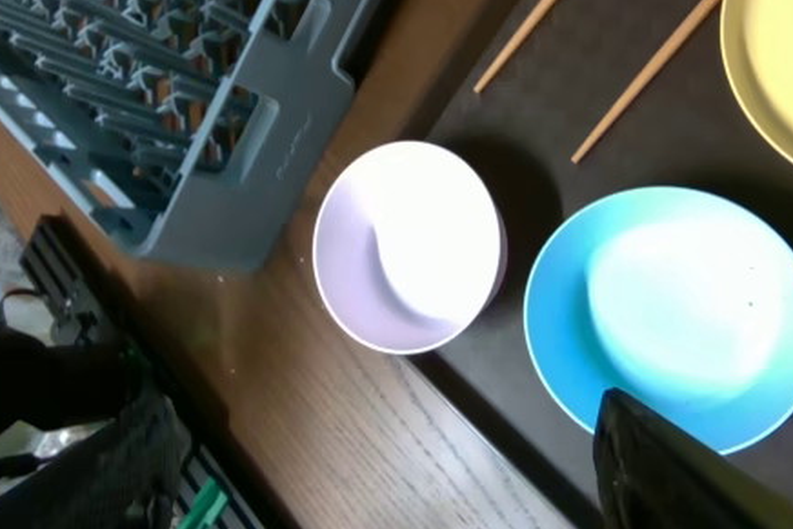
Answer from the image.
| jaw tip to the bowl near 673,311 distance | 0.25 metres |
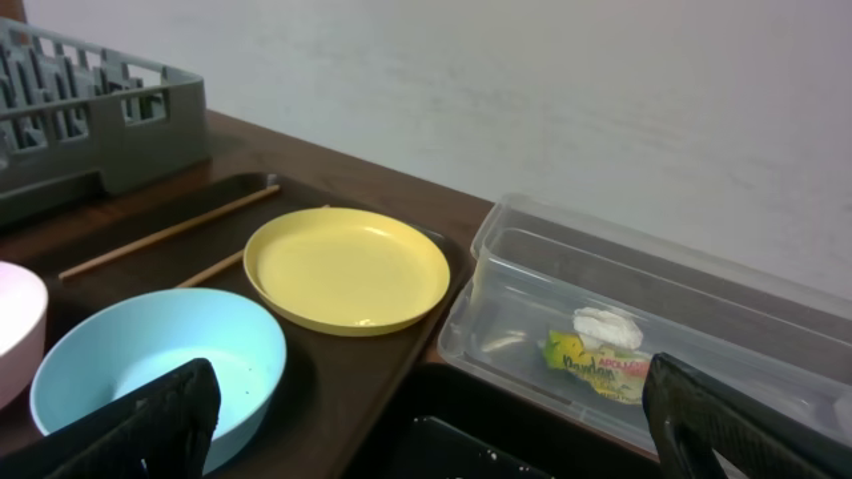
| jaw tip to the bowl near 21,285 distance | 0.30 metres |
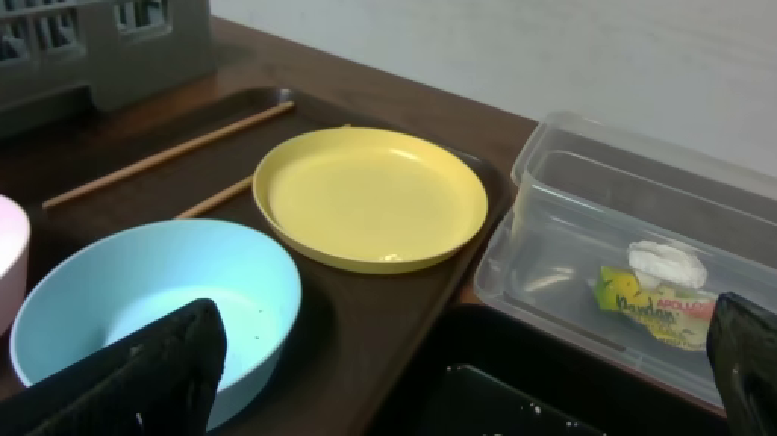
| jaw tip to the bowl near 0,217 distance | 0.30 metres |
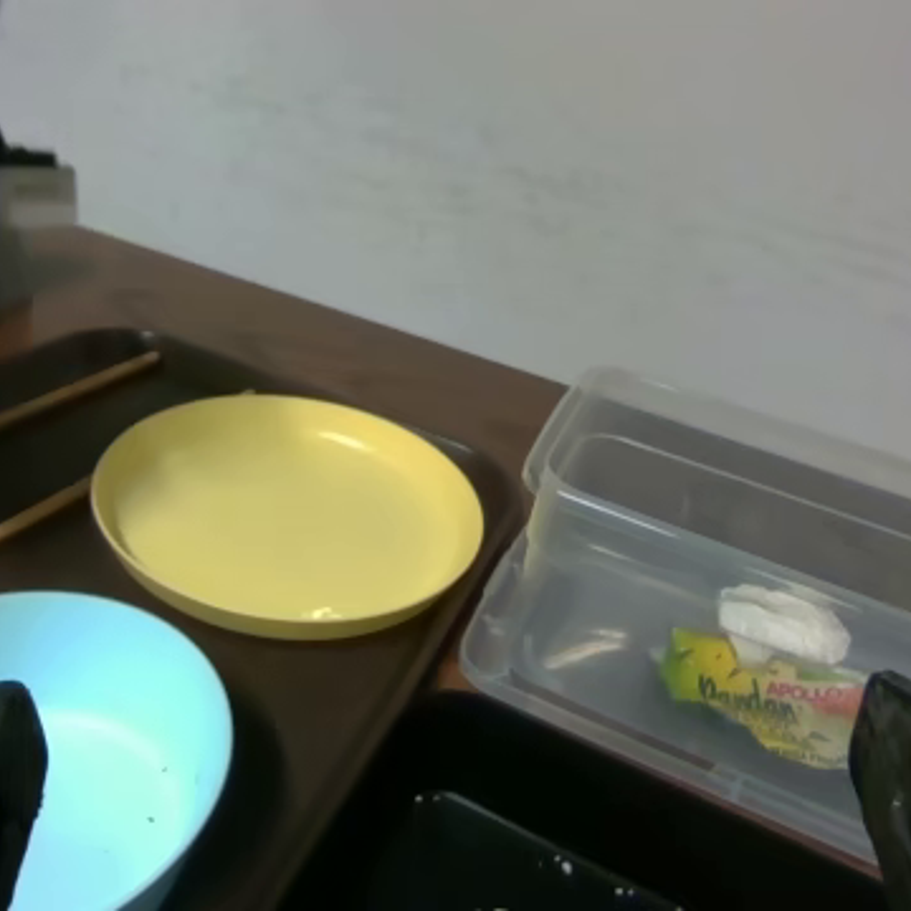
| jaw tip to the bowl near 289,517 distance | 0.32 metres |
